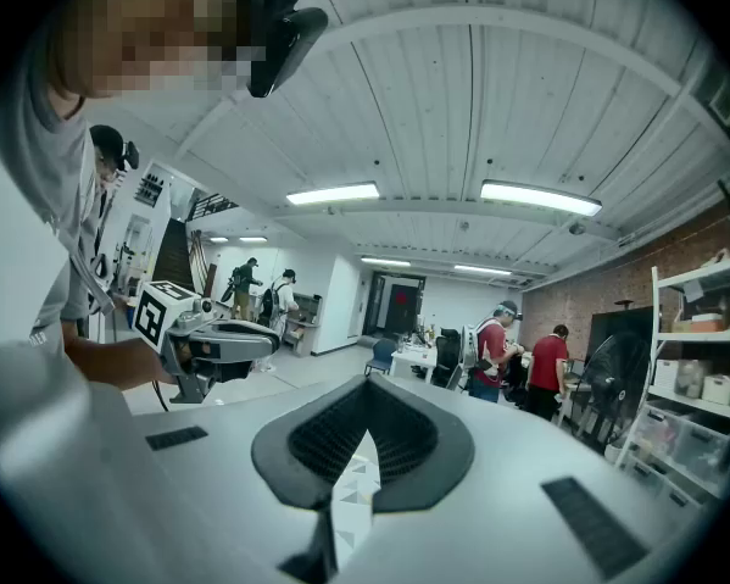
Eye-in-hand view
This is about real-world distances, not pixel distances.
Question: How far is it from the point at x=219, y=162 over to the point at x=517, y=382? Use a full sentence.
Answer: Going straight from the point at x=219, y=162 to the point at x=517, y=382 covers 17.5 feet.

Question: How far is it from the point at x=458, y=150 over to the point at x=293, y=252? Use a full sentence.
Answer: Going straight from the point at x=458, y=150 to the point at x=293, y=252 covers 13.9 feet.

Question: How far is it from the point at x=363, y=340 over to the point at x=430, y=242? Use a full sentence.
Answer: Going straight from the point at x=363, y=340 to the point at x=430, y=242 covers 12.7 feet.

Question: Would you say the point at x=458, y=150 sits under 2 feet away from the camera? (yes/no)
Answer: no

